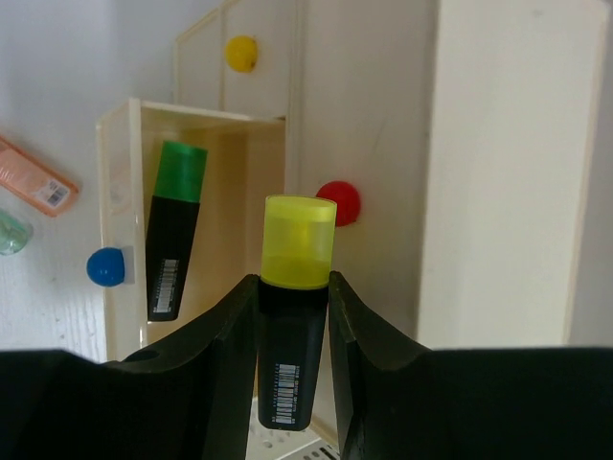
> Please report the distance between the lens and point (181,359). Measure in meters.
~0.069 meters.
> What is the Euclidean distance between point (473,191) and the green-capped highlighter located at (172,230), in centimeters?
~15.0 centimeters.
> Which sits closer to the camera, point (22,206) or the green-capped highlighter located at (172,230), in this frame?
The green-capped highlighter located at (172,230).
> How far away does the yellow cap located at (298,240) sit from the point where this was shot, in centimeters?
~13.0 centimeters.
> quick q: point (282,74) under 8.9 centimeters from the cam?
No.
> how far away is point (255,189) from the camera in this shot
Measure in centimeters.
~24.1 centimeters.
